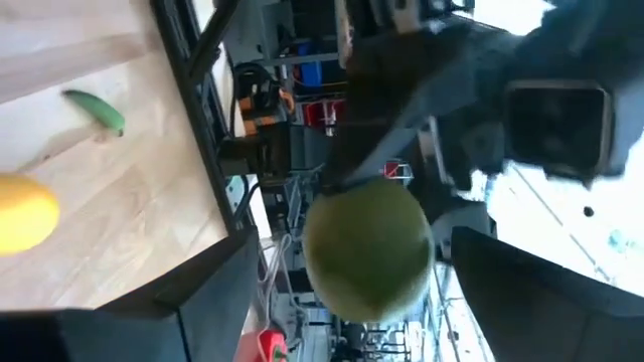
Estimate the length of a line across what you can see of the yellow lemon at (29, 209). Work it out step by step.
Real span ~ 4.3 cm
Opposite edges: (29, 179), (29, 247)
Span in pixels = 247 - 179 = 68 px
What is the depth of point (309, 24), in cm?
324.4
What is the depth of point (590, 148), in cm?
14.7
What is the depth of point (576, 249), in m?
3.157
